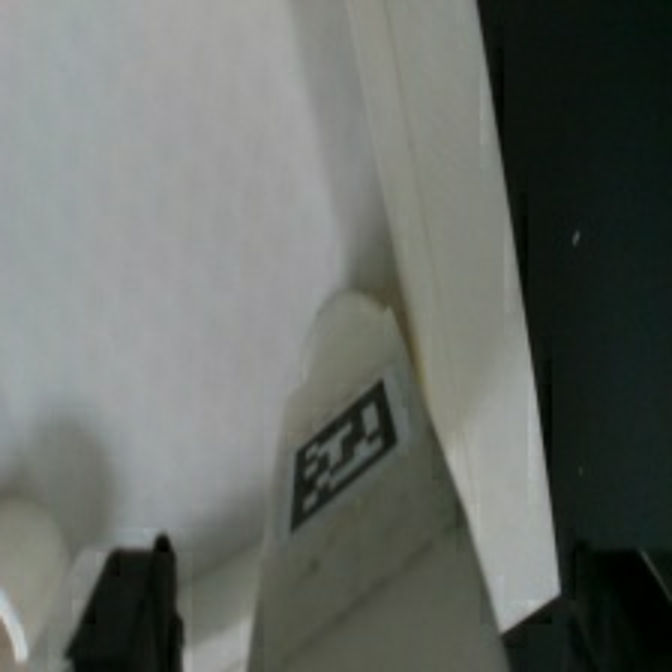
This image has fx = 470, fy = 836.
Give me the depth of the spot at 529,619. ~6.6 in
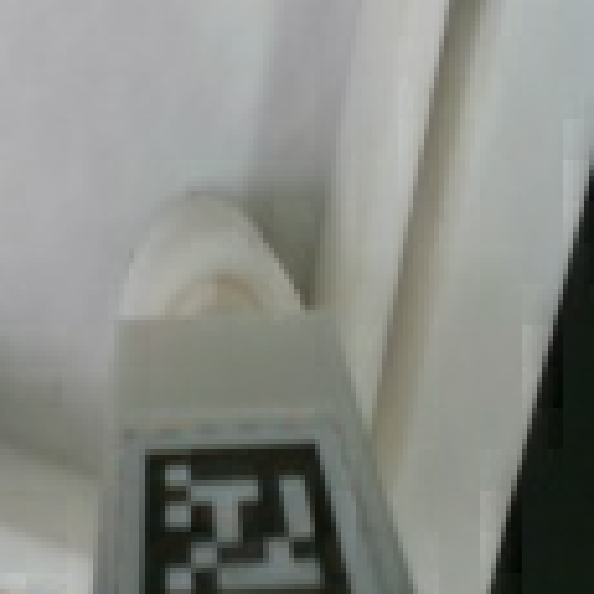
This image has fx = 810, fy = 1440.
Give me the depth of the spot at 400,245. ~5.5 in
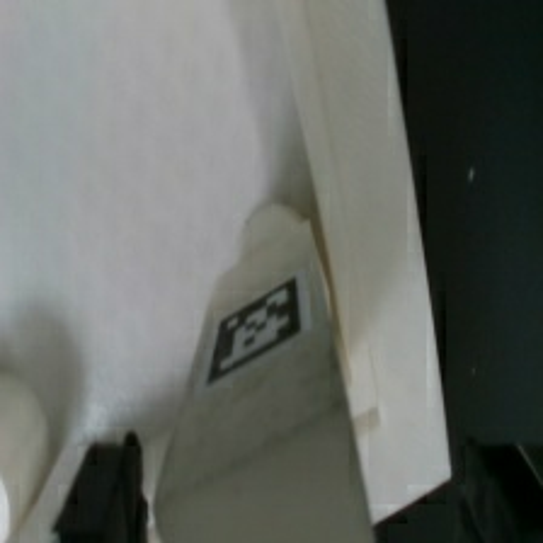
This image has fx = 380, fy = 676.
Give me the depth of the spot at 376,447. ~5.0 in
